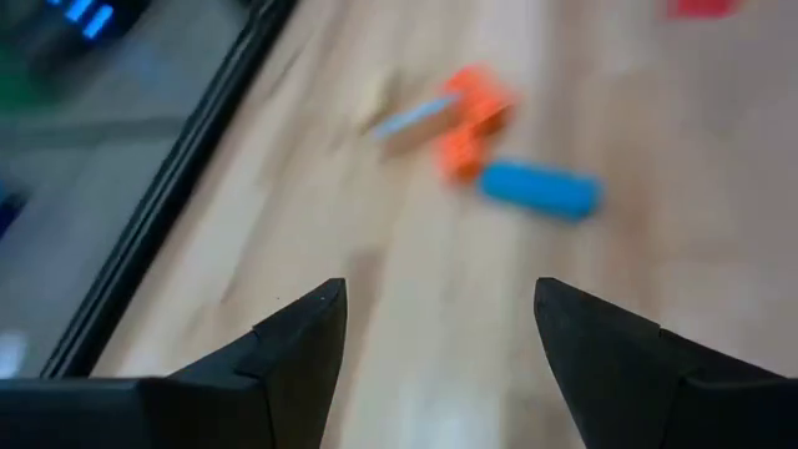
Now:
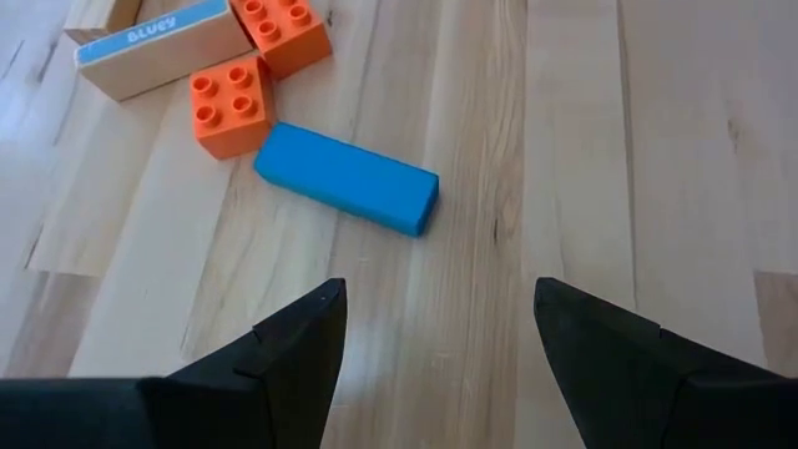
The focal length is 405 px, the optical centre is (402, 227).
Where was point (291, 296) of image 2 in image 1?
[504, 261]
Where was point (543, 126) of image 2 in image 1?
[661, 154]
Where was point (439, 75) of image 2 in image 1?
[584, 129]
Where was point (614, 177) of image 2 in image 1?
[718, 181]
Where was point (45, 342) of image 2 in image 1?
[358, 291]
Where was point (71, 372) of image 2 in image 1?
[376, 306]
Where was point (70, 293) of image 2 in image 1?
[368, 265]
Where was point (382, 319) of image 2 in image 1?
[565, 271]
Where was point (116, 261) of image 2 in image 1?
[393, 247]
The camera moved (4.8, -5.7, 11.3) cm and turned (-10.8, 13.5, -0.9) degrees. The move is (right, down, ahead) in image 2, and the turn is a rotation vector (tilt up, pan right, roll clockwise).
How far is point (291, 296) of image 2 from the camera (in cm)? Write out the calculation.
Same point in image 1: (504, 261)
Lens distortion: small
Corrected for the turn = (504, 261) rotated by (10.8, -13.5, 0.9) degrees = (406, 185)
Parallax in x = 406 - 291 = 115 px
Pixels from centre = 406 - 402 = 4 px
Depth = (focal length × move right - pixels from centre × move ahead) / parallax = (405 × 4.8 - 4 × 11.3) / 115 = (1944 - 45.2) / 115 = 1898.8 / 115 = 16.5 cm
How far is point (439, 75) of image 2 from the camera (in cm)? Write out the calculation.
Same point in image 1: (584, 129)
Lens distortion: small
Corrected for the turn = (584, 129) rotated by (10.8, -13.5, 0.9) degrees = (488, 56)
Parallax in x = 488 - 439 = 49 px
Pixels from centre = 488 - 402 = 86 px
Depth = (focal length × move right - pixels from centre × move ahead) / parallax = (405 × 4.8 - 86 × 11.3) / 49 = (1944 - 971.8) / 49 = 972.2 / 49 = 19.8 cm
